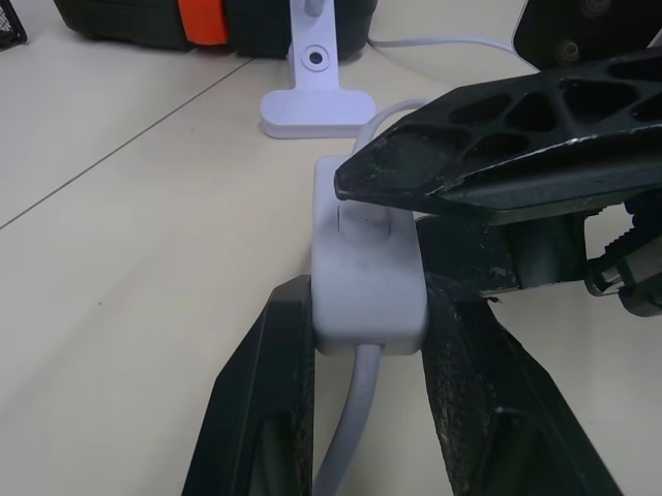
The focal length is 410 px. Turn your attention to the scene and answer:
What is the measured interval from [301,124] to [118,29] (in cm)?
17.3

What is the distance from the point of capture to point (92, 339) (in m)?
0.165

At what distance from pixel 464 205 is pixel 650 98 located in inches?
1.28

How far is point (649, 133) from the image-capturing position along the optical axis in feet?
0.200

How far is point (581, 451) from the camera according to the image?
54 mm

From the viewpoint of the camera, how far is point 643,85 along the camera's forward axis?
0.215 ft

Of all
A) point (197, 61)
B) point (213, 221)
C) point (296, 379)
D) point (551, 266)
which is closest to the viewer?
point (296, 379)

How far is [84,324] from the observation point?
0.168 meters

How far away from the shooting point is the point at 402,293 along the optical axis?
79mm

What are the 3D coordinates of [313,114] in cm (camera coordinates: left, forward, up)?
(1.1, 25.4, 8.5)

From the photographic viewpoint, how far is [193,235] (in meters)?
0.202

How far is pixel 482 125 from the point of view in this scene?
72 mm

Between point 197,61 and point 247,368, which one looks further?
point 197,61

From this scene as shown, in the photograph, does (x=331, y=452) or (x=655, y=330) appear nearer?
(x=331, y=452)

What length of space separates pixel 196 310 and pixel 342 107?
0.158m

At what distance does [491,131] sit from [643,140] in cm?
2.2

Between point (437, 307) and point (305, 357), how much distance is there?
0.088ft

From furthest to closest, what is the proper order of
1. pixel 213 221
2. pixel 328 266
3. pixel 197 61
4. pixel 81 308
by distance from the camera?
1. pixel 197 61
2. pixel 213 221
3. pixel 81 308
4. pixel 328 266

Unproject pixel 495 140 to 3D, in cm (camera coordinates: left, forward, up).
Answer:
(-2.8, 6.9, 1.9)

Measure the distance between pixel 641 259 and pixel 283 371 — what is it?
102mm

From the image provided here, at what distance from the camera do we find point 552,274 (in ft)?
0.426

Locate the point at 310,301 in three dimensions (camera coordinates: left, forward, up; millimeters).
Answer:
(4, 82, -10)

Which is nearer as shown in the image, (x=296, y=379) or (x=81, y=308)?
(x=296, y=379)
